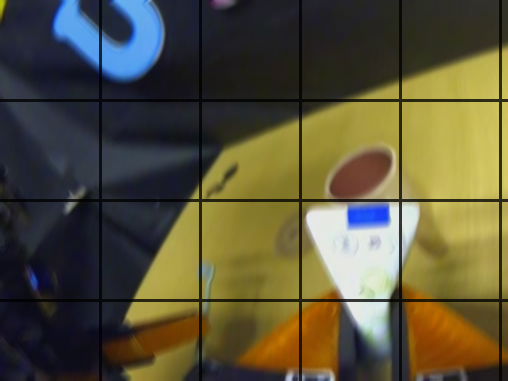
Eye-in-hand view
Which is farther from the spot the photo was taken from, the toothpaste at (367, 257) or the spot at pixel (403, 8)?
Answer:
The spot at pixel (403, 8).
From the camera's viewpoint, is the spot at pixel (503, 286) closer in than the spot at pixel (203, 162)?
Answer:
Yes.
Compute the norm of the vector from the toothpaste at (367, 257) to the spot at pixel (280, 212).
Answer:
347 millimetres.
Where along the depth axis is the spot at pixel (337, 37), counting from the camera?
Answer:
462 millimetres.
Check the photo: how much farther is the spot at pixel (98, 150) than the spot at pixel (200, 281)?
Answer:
450 millimetres.
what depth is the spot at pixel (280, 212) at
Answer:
468 millimetres.
